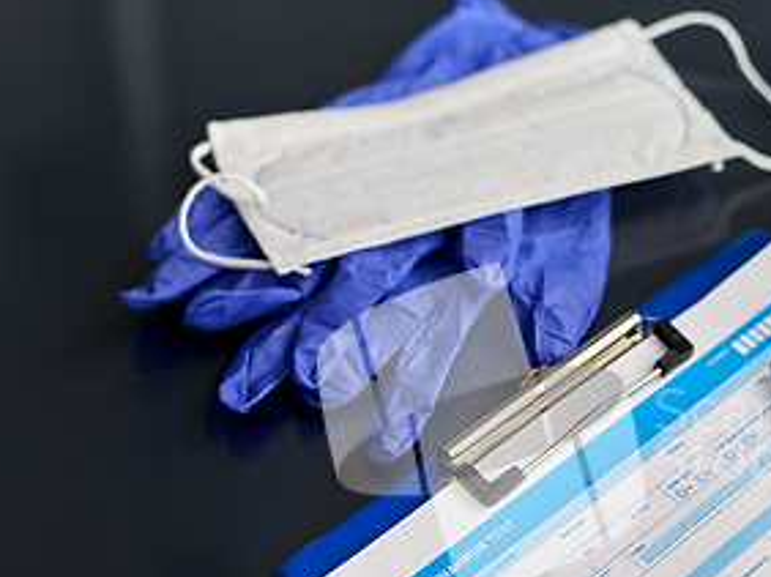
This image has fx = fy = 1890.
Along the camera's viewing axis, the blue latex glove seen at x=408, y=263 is 59.3 centimeters out.
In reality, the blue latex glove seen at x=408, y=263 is 8.7 centimeters wide.
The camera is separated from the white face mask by 62.9 centimeters.
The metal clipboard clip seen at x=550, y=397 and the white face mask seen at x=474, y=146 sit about 11.2 centimeters from each other.
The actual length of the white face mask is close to 19.9 centimeters.
